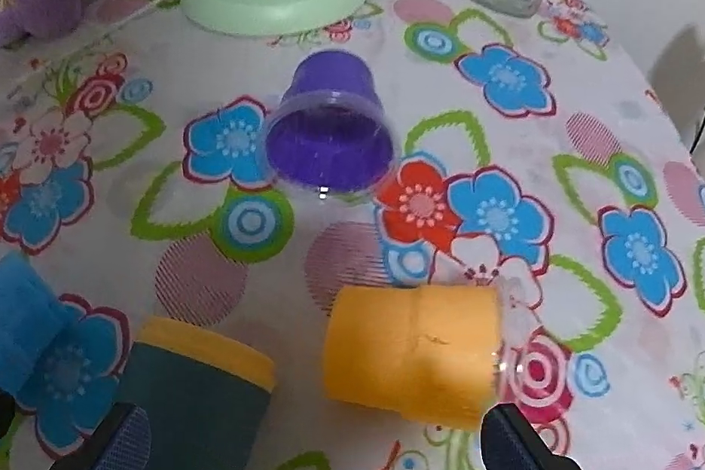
<question>If you walked around to the far side and faced the camera, would the teal cup near (186, 446) be on your right or left relative to the orange cup near (412, 355)?
(A) left
(B) right</question>
<answer>B</answer>
<question>Which is horizontally closer to the image's left edge, the teal cup near (186, 446) or the purple cup near (328, 133)?
(A) the teal cup
(B) the purple cup</question>
<answer>A</answer>
<question>When rendering a z-buffer whose values increase with distance from the camera, which has the smaller value, the teal cup near (186, 446) or the purple cup near (328, 133)?
(A) the teal cup
(B) the purple cup</question>
<answer>A</answer>
<question>Using the usual image convention with the origin at the top-left corner, which has a greater row index: the purple cup near (328, 133) or the teal cup near (186, 446)?
(A) the teal cup
(B) the purple cup</question>
<answer>A</answer>
